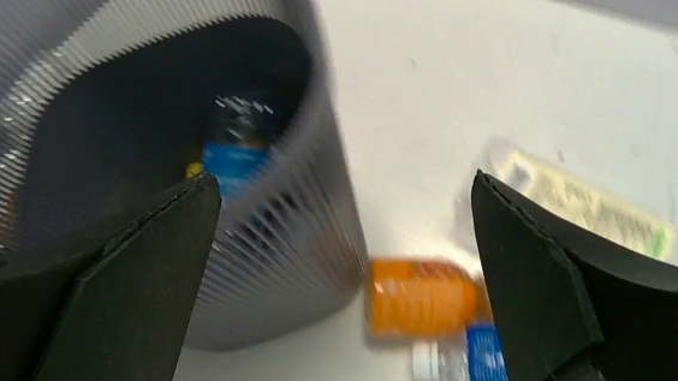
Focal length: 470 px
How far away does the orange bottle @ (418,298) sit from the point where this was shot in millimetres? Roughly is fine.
The orange bottle @ (418,298) sits about 375 millimeters away.
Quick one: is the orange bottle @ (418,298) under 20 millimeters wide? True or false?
false
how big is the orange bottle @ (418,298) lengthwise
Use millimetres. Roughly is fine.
Estimated 93 millimeters.
